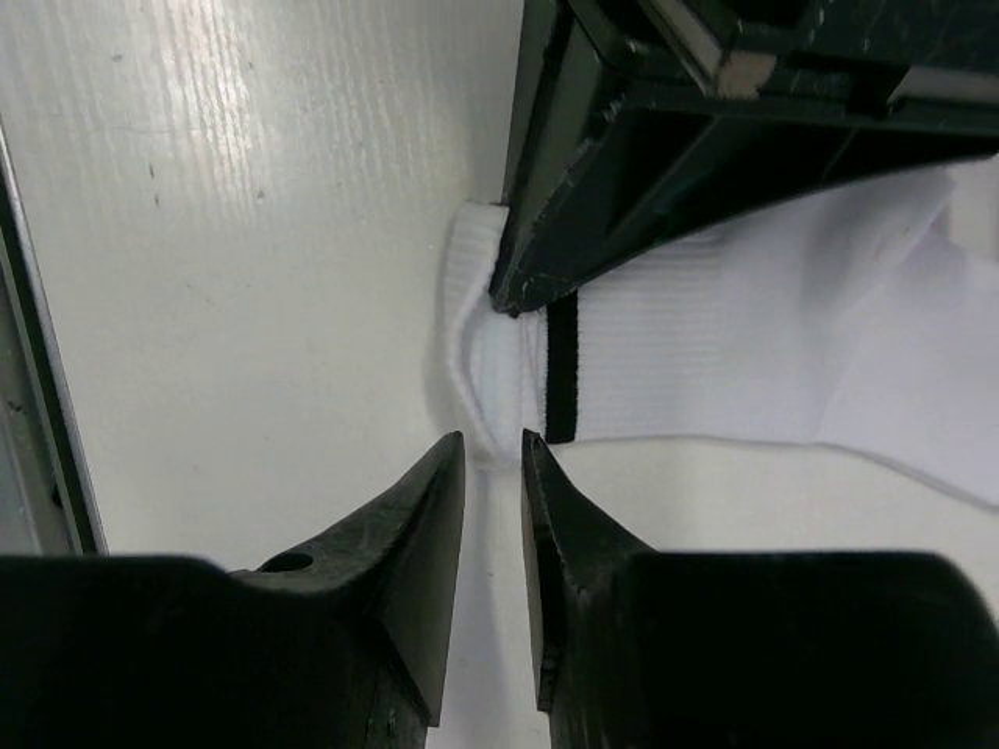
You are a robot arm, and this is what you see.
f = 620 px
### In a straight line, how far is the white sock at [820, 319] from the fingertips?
0.13 meters

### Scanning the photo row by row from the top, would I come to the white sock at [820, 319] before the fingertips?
yes

